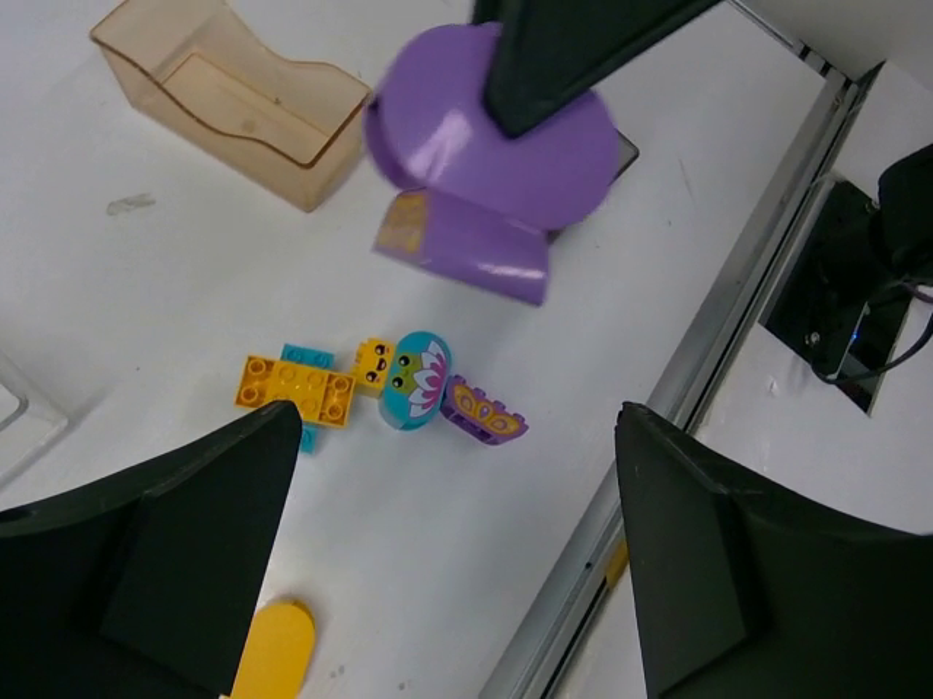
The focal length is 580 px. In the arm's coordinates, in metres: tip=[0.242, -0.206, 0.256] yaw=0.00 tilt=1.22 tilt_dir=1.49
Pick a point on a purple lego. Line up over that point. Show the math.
Purple lego: pixel (484, 418)
Spot straight below the gripper: (376, 496)
Error right in the image: about 0.065 m
Error up in the image: about 0.049 m
Image right, in the arm's axes = (cos(yaw), sin(yaw)) = (cos(0.00), sin(0.00)) = (1.000, 0.000)
Image up, in the arm's axes = (-sin(yaw), cos(yaw)) = (0.000, 1.000)
Move = error right * image right + error up * image up = 0.065 * (1.000, 0.000) + 0.049 * (0.000, 1.000) = (0.065, 0.049) m
Target = tip + move = (0.242, -0.206) + (0.065, 0.049) = (0.307, -0.157) m
Distance to move = sqrt(0.065^2 + 0.049^2) = 0.081 m
Lined up to begin with (within 0.02 m)? 0.081 >= 0.02, so no
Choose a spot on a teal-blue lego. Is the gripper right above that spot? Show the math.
Teal-blue lego: pixel (293, 353)
Spot straight below the gripper: (376, 496)
Error right in the image: about -0.058 m
Error up in the image: about 0.081 m
Image right, in the arm's axes = (cos(yaw), sin(yaw)) = (cos(0.00), sin(0.00)) = (1.000, 0.000)
Image up, in the arm's axes = (-sin(yaw), cos(yaw)) = (0.000, 1.000)
Move = error right * image right + error up * image up = -0.058 * (1.000, 0.000) + 0.081 * (0.000, 1.000) = (-0.058, 0.081) m
Target = tip + move = (0.242, -0.206) + (-0.058, 0.081) = (0.184, -0.125) m
Distance to move = sqrt((-0.058)^2 + 0.081^2) = 0.100 m
Lined up (within 0.02 m)? 0.100 >= 0.02, so no
